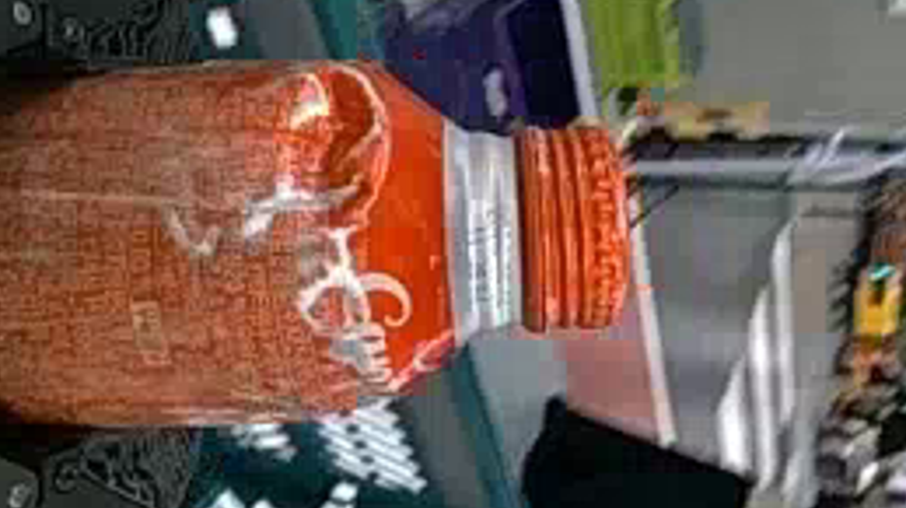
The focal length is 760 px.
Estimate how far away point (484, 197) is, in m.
0.141
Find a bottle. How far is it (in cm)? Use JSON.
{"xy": [218, 243], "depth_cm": 12.6}
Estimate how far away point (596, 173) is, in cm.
14.2
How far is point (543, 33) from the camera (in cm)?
180.3
